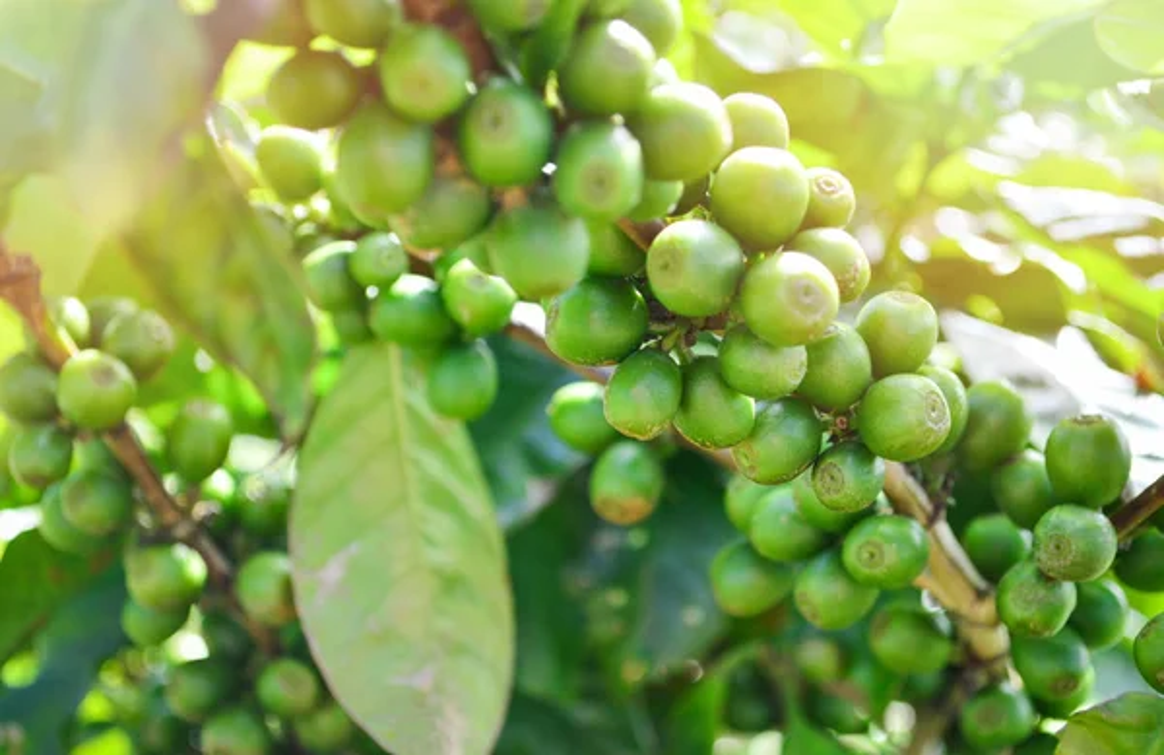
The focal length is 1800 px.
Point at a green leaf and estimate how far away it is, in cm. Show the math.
Pixel: (229, 282)
Edges: (171, 177), (303, 426)
Apparent size = √((303 − 171)² + (426 − 177)²) = 282 px
Physical size ≈ 5.2 cm
Distance = focal length × physical size / apparent size = 1800 × 5.2 / 282 = 33.2 cm
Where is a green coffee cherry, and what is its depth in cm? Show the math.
Pixel: (505, 134)
Edges: (503, 187), (509, 80)
Apparent size = √((509 − 503)² + (187 − 80)²) = 107 px
Physical size ≈ 1.3 cm
Distance = focal length × physical size / apparent size = 1800 × 1.3 / 107 = 21.9 cm
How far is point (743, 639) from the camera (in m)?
0.453
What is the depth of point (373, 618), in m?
0.350
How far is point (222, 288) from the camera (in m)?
0.336
